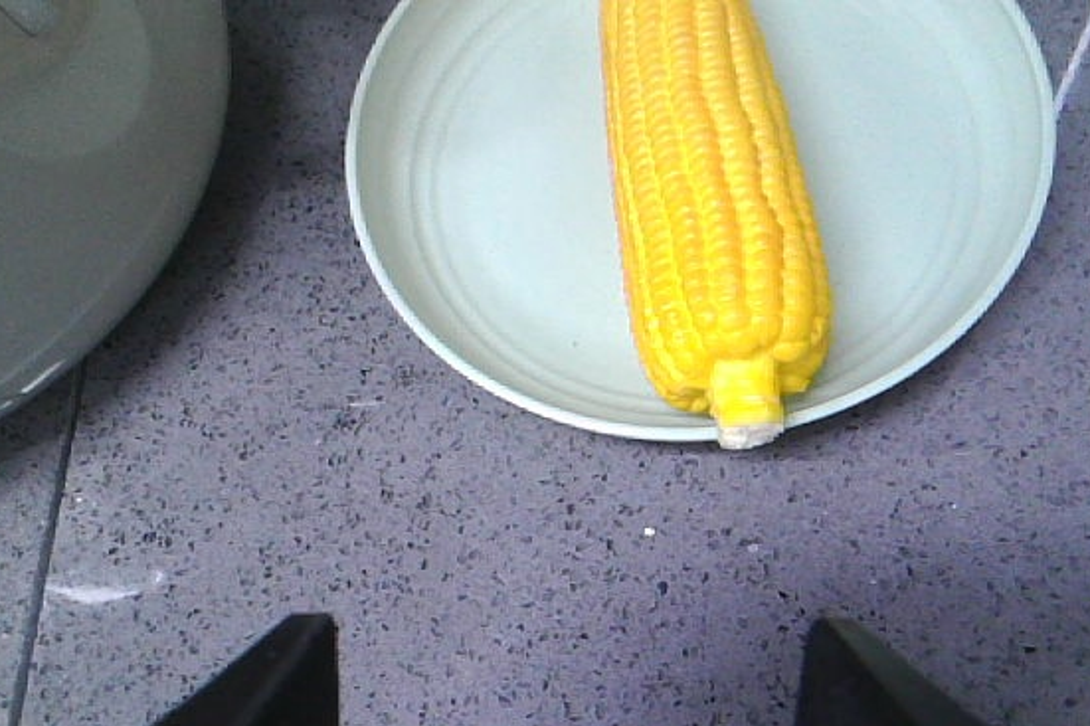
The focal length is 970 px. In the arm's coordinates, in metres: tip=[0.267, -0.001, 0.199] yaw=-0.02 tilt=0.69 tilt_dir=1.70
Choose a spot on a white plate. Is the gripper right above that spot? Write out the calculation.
White plate: pixel (920, 99)
Spot straight below the gripper: (630, 724)
Offset right in the picture ≈ 0.085 m
Offset up in the picture ≈ 0.178 m
Picture right, in the arm's axes = (cos(yaw), sin(yaw)) = (cos(-0.02), sin(-0.02)) = (1.000, -0.020)
Picture up, in the arm's axes = (-sin(yaw), cos(yaw)) = (0.020, 1.000)
Move = offset right · picture right + offset up · picture up = 0.085 · (1.000, -0.020) + 0.178 · (0.020, 1.000) = (0.089, 0.176) m
New position = tip + move = (0.267, -0.001) + (0.089, 0.176) = (0.356, 0.175) m
Length of the move = √(0.089² + 0.176²) = 0.197 m
Lined up (within 0.02 m)? 0.197 ≥ 0.02, so no
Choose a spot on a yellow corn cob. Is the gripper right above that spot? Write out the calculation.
Yellow corn cob: pixel (726, 287)
Spot straight below the gripper: (630, 724)
Offset right in the picture ≈ 0.025 m
Offset up in the picture ≈ 0.095 m
Picture right, in the arm's axes = (cos(yaw), sin(yaw)) = (cos(-0.02), sin(-0.02)) = (1.000, -0.020)
Picture up, in the arm's axes = (-sin(yaw), cos(yaw)) = (0.020, 1.000)
Move = offset right · picture right + offset up · picture up = 0.025 · (1.000, -0.020) + 0.095 · (0.020, 1.000) = (0.027, 0.095) m
New position = tip + move = (0.267, -0.001) + (0.027, 0.095) = (0.294, 0.094) m
Length of the move = √(0.027² + 0.095²) = 0.099 m
Lined up (within 0.02 m)? 0.099 ≥ 0.02, so no
